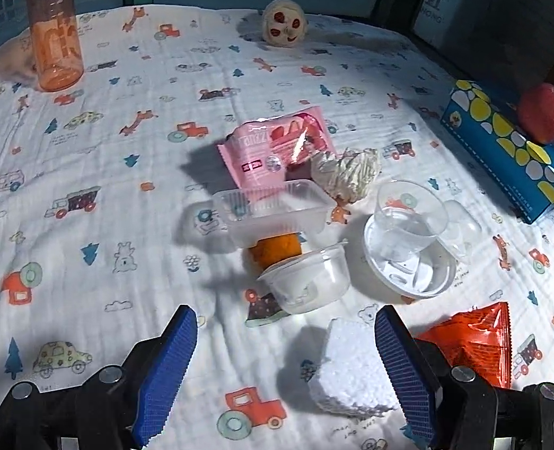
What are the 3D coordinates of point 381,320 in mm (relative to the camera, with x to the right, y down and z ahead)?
(36, 33, 107)

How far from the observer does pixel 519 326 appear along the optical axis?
248 millimetres

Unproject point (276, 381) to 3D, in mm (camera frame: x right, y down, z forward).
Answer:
(-1, 105, 202)

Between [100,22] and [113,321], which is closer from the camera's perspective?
[113,321]

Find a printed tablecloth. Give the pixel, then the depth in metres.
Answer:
(71, 164), 0.286 metres

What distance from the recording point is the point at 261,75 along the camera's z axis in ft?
1.450

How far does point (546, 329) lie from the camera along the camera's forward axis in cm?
24.6

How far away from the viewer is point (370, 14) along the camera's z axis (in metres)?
0.699

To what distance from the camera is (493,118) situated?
354 millimetres

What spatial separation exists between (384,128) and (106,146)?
343 mm

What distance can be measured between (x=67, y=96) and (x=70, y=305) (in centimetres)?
30.7

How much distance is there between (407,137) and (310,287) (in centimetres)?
29.5

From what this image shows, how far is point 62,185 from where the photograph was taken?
0.269 meters

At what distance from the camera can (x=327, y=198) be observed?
27.9 cm

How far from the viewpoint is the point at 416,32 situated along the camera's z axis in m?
0.715

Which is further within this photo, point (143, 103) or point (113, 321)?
point (143, 103)

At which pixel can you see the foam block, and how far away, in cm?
(348,370), 19.0 cm

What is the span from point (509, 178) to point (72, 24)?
24.84 inches
